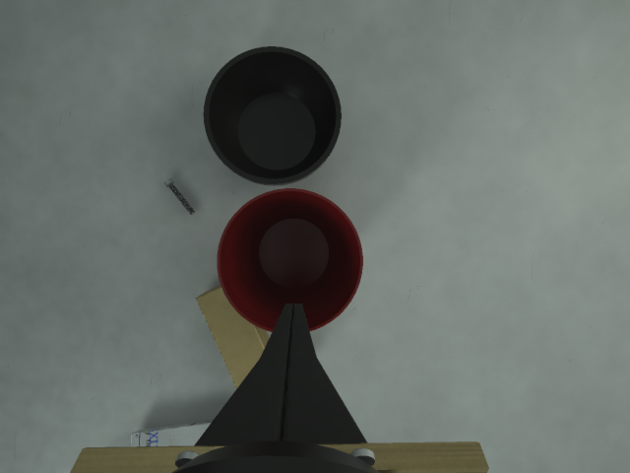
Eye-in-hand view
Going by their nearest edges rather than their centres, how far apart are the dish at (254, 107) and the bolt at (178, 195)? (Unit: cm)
4.0 centimetres

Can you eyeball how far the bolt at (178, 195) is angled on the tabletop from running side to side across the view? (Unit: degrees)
52°

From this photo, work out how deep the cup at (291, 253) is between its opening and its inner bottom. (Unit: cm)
7.2 centimetres

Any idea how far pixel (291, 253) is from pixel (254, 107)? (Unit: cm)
10.3 centimetres

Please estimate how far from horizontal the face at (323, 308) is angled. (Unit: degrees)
87°

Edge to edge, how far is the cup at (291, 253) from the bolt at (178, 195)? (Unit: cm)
4.6 centimetres

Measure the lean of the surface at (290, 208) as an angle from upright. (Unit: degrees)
11°

